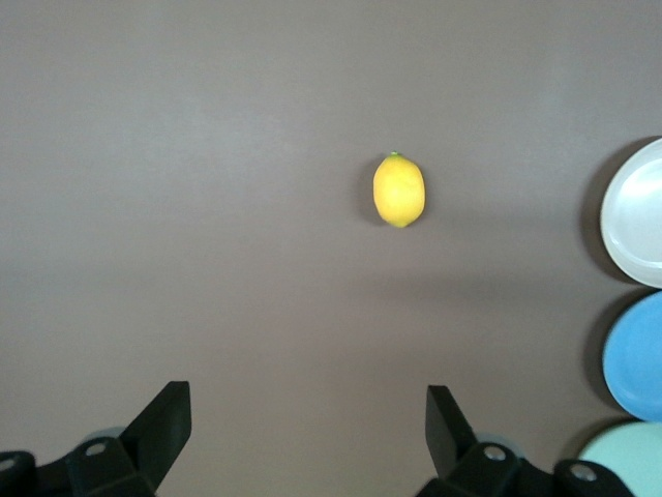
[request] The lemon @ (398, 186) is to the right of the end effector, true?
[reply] yes
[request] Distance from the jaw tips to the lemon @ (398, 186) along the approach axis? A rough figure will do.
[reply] 33 centimetres
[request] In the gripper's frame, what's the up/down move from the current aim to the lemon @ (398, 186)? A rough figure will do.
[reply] up 11 centimetres
